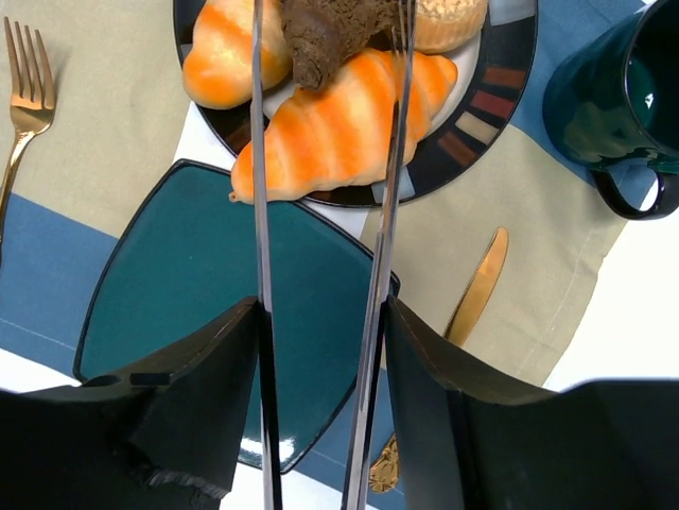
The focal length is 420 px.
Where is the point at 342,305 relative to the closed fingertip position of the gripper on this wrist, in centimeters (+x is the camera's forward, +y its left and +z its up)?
(13.8, -0.8, -1.4)

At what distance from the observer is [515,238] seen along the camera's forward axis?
0.994 ft

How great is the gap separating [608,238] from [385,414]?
21.4 cm

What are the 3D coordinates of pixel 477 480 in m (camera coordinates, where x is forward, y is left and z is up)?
(0.058, -0.020, -0.031)

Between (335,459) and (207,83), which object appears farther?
(335,459)

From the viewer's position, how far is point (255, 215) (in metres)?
0.267

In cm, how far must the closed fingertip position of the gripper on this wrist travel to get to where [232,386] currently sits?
4.9

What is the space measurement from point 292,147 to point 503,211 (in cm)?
16.3

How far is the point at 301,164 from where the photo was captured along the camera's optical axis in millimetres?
232

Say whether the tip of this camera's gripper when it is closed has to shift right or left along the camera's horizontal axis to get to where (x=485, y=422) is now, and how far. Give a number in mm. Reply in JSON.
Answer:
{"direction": "right", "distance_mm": 23}

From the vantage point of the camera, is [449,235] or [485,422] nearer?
[485,422]

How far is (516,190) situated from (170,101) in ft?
0.807

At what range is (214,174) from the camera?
10.47 inches

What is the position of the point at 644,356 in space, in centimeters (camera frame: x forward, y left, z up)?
(32.7, -24.3, -7.6)

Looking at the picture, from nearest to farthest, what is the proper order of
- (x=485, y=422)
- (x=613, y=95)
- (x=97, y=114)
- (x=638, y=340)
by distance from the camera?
(x=485, y=422)
(x=613, y=95)
(x=97, y=114)
(x=638, y=340)

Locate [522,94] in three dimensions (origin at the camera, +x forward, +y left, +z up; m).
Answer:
(0.265, -0.118, 0.108)

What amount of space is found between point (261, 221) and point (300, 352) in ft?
0.313

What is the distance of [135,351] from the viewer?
0.283 meters

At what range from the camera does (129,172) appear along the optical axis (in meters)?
0.279

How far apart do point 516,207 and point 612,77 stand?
0.102 metres

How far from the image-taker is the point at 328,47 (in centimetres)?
19.8

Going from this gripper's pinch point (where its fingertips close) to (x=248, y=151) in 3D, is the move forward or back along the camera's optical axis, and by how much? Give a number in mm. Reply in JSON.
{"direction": "forward", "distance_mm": 87}

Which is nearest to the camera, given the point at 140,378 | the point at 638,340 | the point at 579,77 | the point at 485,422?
the point at 485,422

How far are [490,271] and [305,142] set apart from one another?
0.168 meters

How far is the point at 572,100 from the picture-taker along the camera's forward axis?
25.7cm

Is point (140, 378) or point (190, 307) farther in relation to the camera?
point (190, 307)

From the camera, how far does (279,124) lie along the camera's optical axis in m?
0.232
